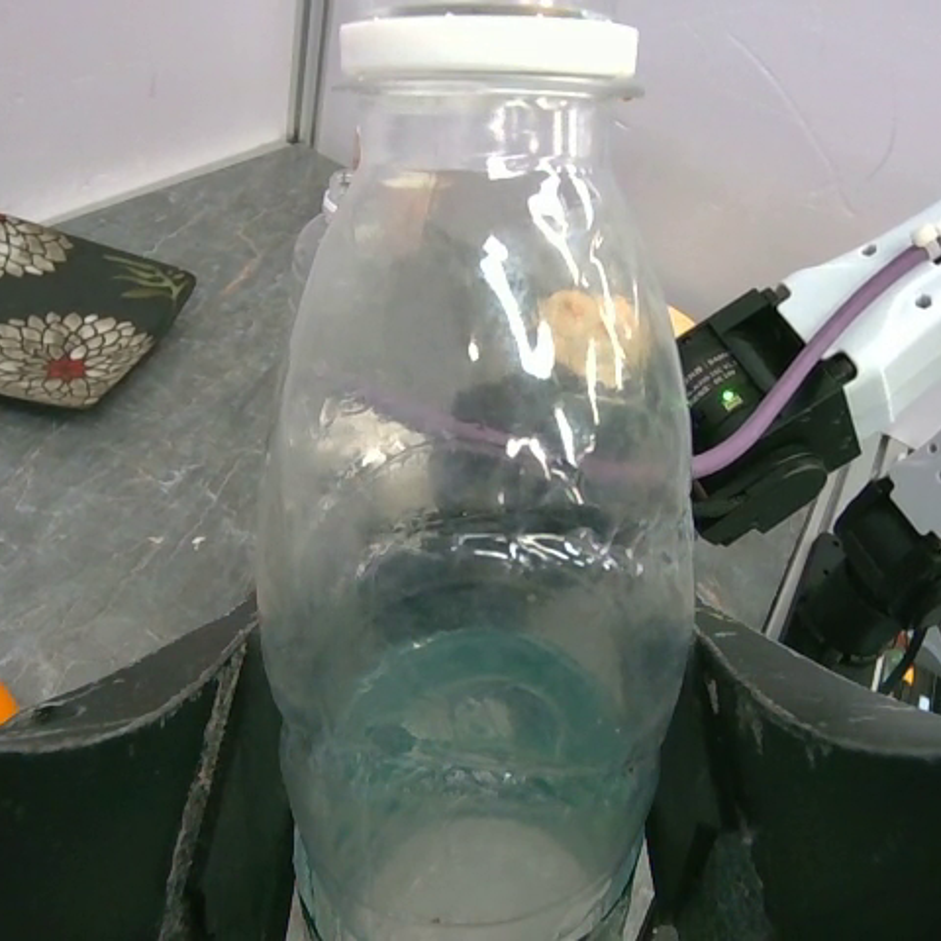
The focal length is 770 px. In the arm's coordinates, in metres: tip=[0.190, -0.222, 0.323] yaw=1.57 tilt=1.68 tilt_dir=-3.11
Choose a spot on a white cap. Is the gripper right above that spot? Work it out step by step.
White cap: pixel (573, 48)
Going straight down, the gripper lands: below the picture
Offset right in the picture ≈ -0.012 m
Offset up in the picture ≈ -0.018 m (as if seen from straight overhead; perspective puts the point's pixel above the landing spot)
Picture right, in the arm's axes = (cos(yaw), sin(yaw)) = (cos(1.57), sin(1.57)) = (0.001, 1.000)
Picture up, in the arm's axes = (-sin(yaw), cos(yaw)) = (-1.000, 0.001)
Move = offset right × picture right + offset up × picture up = -0.012 × (0.001, 1.000) + (-0.018) × (-1.000, 0.001) = (0.018, -0.012) m
New position = tip + move = (0.190, -0.222) + (0.018, -0.012) = (0.208, -0.234) m
Length of the move = √(0.018² + (-0.012)²) = 0.022 m
Lined up (within 0.02 m)? 0.022 ≥ 0.02, so no
